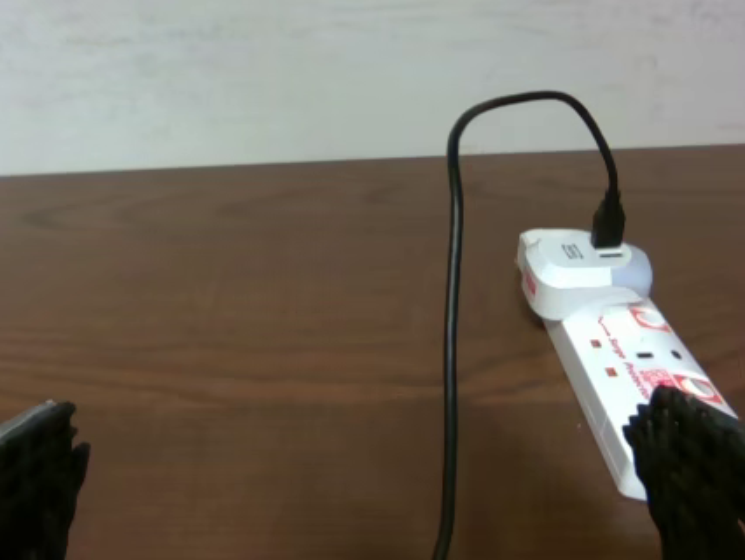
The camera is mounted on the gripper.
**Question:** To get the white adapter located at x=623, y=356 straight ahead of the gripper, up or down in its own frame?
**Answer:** down

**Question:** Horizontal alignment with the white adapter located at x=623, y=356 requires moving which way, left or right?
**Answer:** right

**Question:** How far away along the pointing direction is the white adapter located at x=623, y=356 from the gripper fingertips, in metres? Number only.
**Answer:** 0.180

